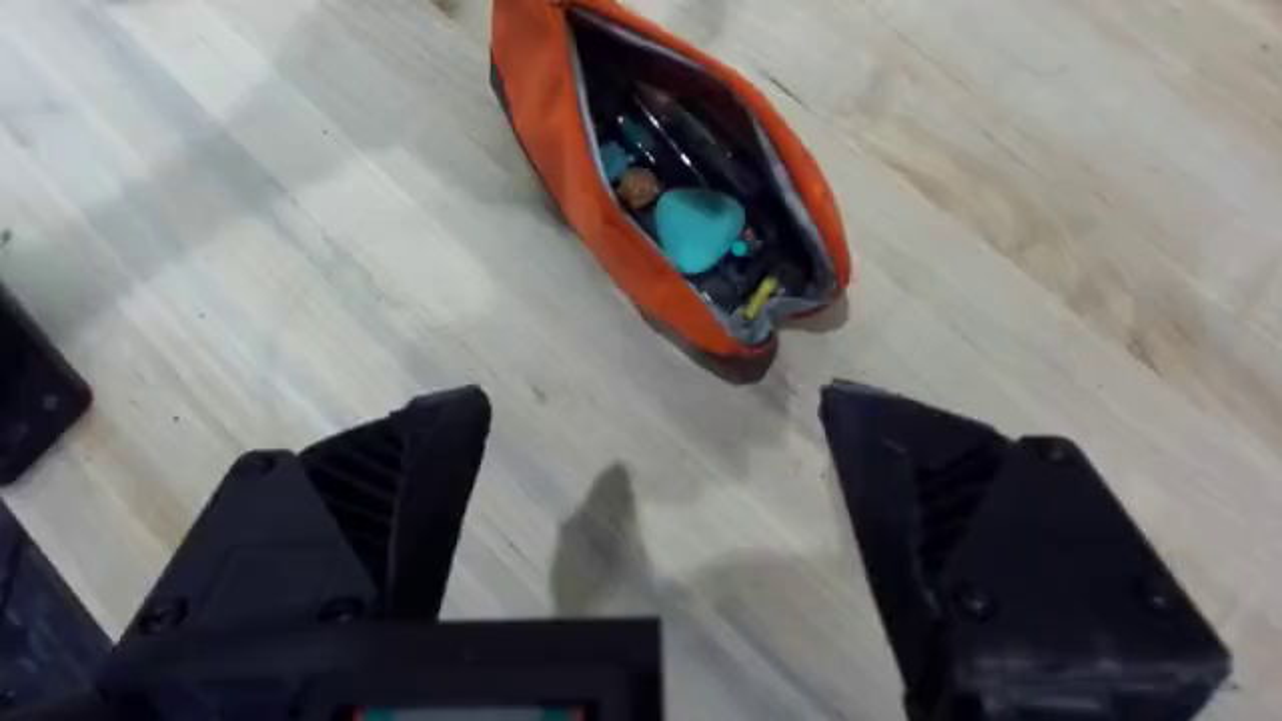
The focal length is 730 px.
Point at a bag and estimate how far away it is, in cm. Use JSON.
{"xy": [670, 159], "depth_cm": 35.9}
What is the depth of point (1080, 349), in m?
0.36
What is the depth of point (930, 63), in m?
0.39
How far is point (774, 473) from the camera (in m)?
0.36
